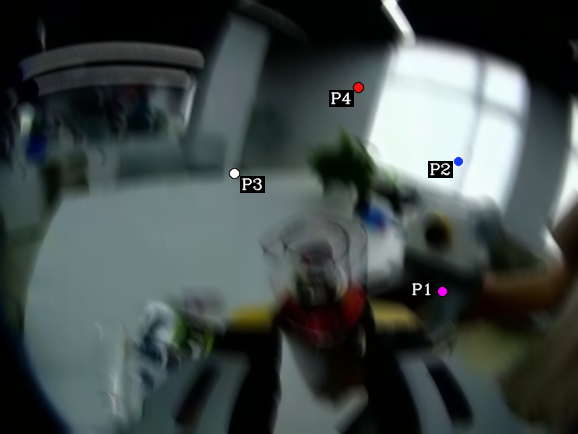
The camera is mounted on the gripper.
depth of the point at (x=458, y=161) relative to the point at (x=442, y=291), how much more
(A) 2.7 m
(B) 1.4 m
B
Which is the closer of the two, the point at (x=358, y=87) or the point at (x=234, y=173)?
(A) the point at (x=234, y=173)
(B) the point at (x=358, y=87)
B
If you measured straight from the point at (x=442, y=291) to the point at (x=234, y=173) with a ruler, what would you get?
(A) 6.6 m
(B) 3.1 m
B
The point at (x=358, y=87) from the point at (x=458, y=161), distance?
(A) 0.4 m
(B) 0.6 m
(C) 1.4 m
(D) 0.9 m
C
